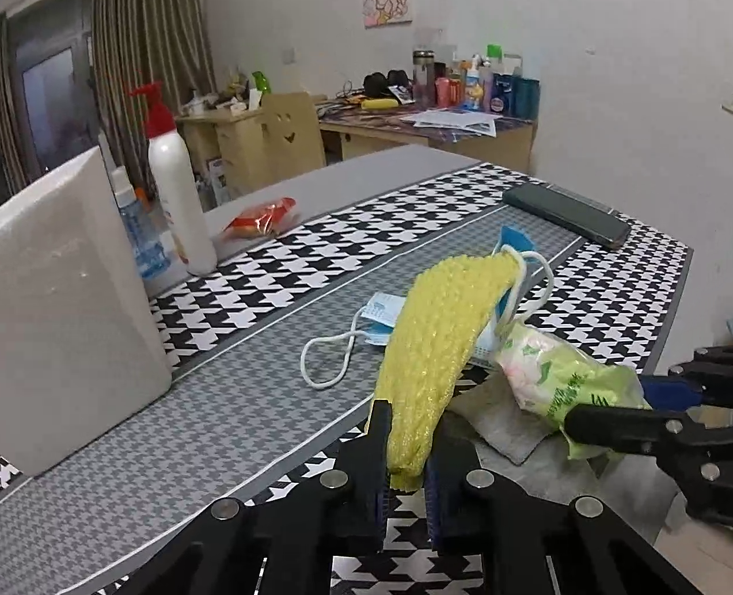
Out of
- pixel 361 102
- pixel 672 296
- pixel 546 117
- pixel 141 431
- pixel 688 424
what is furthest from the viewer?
pixel 361 102

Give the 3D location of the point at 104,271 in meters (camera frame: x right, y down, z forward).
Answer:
(-0.147, -0.017, 0.157)

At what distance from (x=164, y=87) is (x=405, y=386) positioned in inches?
151.97

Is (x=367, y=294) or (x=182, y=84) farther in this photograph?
(x=182, y=84)

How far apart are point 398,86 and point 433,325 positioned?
52.98 inches

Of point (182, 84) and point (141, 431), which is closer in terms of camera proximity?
point (141, 431)

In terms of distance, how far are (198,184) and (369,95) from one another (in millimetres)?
1477

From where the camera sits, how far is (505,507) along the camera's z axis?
6.3cm

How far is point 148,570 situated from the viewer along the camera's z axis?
0.044m

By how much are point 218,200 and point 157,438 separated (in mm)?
2511

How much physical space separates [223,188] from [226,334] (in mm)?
2432

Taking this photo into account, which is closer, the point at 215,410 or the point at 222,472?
the point at 222,472

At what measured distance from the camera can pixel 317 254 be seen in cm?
34.3

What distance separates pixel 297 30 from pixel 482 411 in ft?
7.563

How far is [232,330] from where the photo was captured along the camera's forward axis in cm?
26.6

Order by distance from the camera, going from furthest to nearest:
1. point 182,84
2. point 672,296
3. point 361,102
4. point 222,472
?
point 182,84 > point 361,102 > point 672,296 > point 222,472

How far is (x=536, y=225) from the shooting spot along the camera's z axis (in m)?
0.365

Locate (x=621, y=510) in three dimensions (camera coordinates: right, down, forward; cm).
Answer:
(13.1, 11.1, 12.4)

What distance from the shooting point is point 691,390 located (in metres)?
0.101

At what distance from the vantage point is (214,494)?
0.529 ft

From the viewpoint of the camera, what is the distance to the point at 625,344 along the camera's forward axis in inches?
8.50

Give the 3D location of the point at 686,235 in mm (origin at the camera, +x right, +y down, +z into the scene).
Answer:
(976, -218, 750)

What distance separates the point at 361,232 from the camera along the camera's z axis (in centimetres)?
37.0
